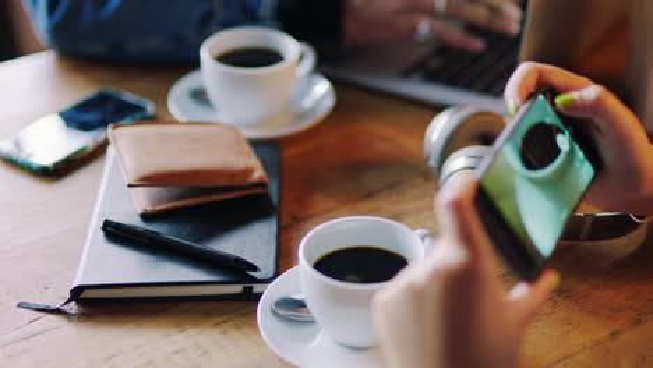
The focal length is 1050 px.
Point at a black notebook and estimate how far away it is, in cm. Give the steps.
Position in the image: (187, 225)
Edges: (80, 262), (276, 226)
Size in pixels = √((276 - 80)² + (262 - 226)²) = 199 px
Real size ≈ 14.3 cm
Distance = focal length × real size / size in pixels = 1050 × 14.3 / 199 = 75.5 cm
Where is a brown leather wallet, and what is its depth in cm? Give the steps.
Position in the image: (184, 163)
Edges: (119, 158), (264, 172)
Size in pixels = √((264 - 119)² + (172 - 158)²) = 146 px
Real size ≈ 11.2 cm
Distance = focal length × real size / size in pixels = 1050 × 11.2 / 146 = 80.5 cm
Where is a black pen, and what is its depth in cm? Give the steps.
Position in the image: (175, 246)
Edges: (102, 225), (258, 269)
Size in pixels = √((258 - 102)² + (269 - 225)²) = 162 px
Real size ≈ 11.7 cm
Distance = focal length × real size / size in pixels = 1050 × 11.7 / 162 = 75.8 cm
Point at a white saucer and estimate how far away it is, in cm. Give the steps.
Position in the image: (274, 127)
Edges: (168, 103), (332, 108)
Size in pixels = √((332 - 168)² + (108 - 103)²) = 164 px
Real size ≈ 14.9 cm
Distance = focal length × real size / size in pixels = 1050 × 14.9 / 164 = 95.4 cm
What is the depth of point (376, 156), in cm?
90.4
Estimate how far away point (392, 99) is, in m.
0.986
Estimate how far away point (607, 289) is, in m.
0.759
